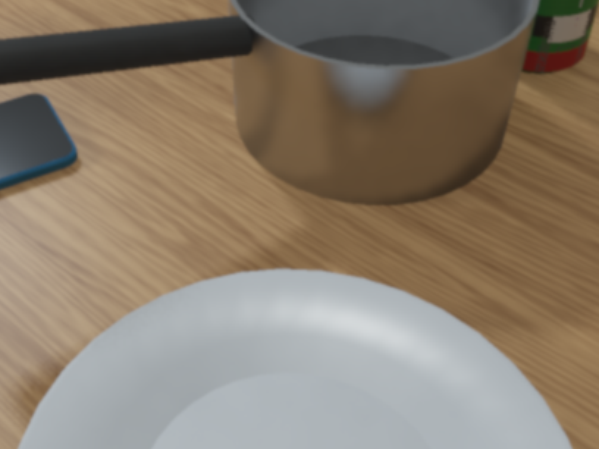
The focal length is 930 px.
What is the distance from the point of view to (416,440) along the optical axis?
1.359 ft

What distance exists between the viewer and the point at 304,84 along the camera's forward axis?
0.472 meters

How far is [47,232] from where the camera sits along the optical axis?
500 millimetres

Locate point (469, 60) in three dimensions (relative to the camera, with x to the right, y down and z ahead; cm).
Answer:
(8.3, -8.0, 45.9)

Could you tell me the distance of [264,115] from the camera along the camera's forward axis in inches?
20.05

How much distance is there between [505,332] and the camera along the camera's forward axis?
462 millimetres

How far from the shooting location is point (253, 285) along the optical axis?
453mm

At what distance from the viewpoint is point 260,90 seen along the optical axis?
0.499 m

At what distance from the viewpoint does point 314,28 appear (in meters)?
0.619

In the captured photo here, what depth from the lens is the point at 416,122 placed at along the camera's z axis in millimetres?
479

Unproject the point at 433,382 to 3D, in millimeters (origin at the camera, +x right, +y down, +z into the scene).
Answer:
(59, 70, 427)
